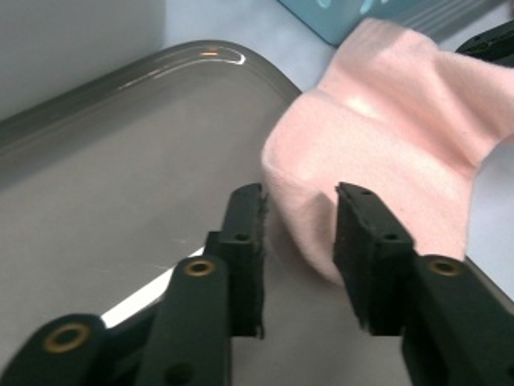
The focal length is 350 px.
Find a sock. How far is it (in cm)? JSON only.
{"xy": [405, 121], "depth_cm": 13.4}
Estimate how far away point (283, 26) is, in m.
0.178
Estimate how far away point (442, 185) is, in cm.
12.0
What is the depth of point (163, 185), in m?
0.130
